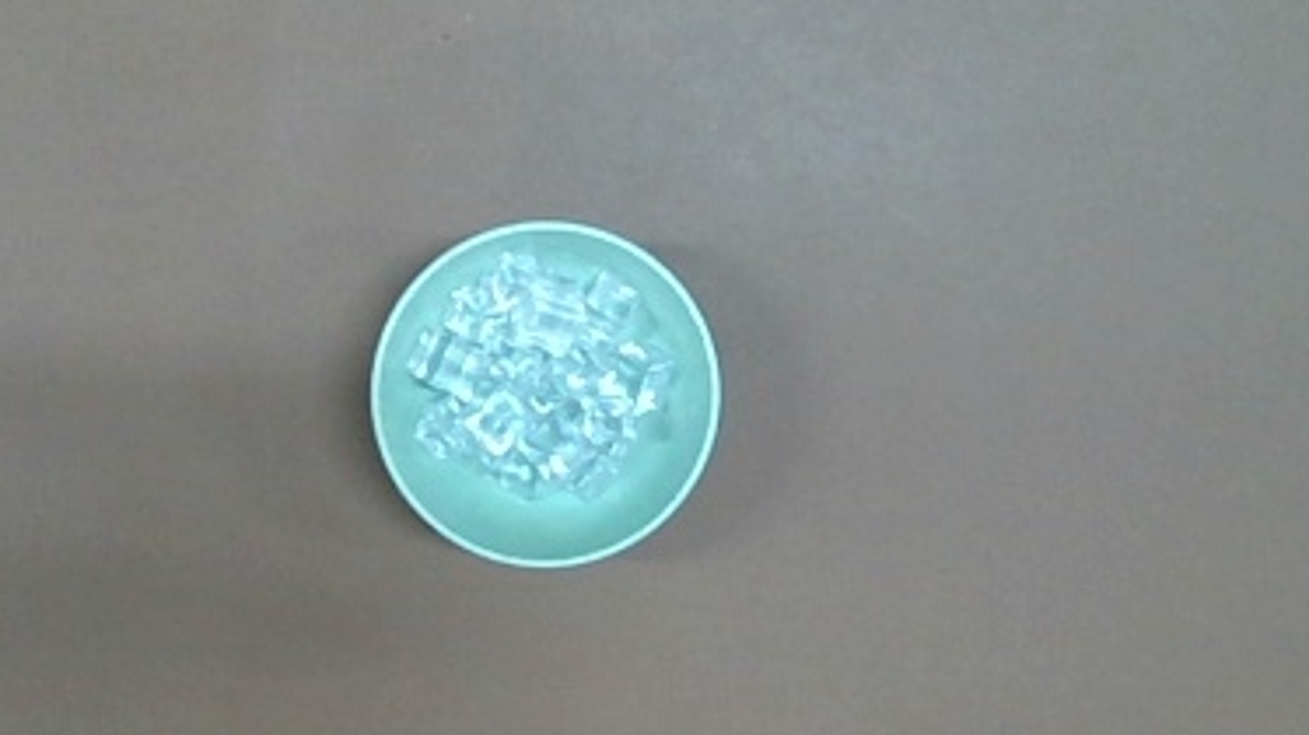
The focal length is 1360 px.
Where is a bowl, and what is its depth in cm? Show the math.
Pixel: (544, 393)
Edges: (372, 395), (719, 395)
Size in pixels = 719 - 372 = 347 px
Physical size ~ 13.7 cm
Distance = focal length * physical size / size in pixels = 1360 * 13.7 / 347 = 53.7 cm
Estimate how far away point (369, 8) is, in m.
0.545
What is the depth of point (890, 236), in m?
0.558
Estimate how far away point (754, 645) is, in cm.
59.5
